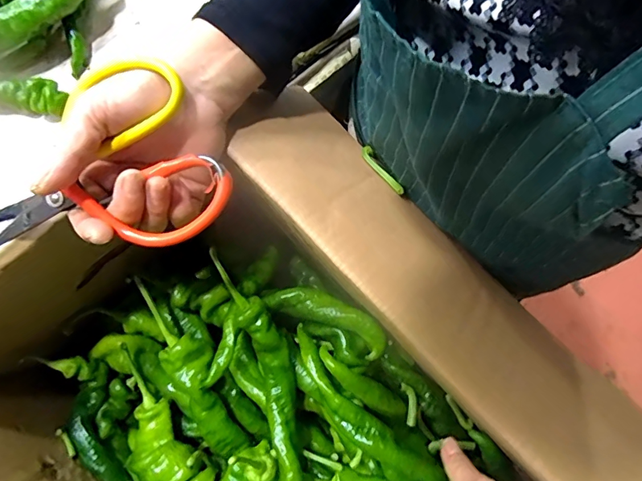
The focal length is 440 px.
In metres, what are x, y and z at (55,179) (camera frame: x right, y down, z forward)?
(-0.150, -0.035, 0.254)

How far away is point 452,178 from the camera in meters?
0.275

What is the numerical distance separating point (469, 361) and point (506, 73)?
18.9 centimetres

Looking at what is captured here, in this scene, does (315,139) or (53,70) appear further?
(53,70)

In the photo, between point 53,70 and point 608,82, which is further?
point 53,70

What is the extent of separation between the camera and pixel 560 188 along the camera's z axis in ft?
0.632

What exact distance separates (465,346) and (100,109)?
0.282 meters

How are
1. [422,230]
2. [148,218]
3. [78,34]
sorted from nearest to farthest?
[148,218]
[422,230]
[78,34]

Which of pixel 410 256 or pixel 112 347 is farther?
pixel 112 347

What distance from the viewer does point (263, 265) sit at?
17.83 inches

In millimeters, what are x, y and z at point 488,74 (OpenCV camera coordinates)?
(93, -92, 238)

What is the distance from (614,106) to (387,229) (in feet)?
0.704

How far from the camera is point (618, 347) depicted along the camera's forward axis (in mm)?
1214

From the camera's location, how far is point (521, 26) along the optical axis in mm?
188

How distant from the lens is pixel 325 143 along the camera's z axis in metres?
0.393

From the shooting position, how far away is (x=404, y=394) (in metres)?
0.402

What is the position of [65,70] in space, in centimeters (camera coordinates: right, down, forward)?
(-27.6, -18.5, 47.8)

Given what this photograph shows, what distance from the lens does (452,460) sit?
36.6 cm

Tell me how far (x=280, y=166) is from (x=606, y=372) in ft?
4.111

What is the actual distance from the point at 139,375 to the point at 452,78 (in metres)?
0.422

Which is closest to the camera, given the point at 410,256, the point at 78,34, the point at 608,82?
the point at 608,82

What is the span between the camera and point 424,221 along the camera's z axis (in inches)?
15.66

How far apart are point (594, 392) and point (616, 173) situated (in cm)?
28.7
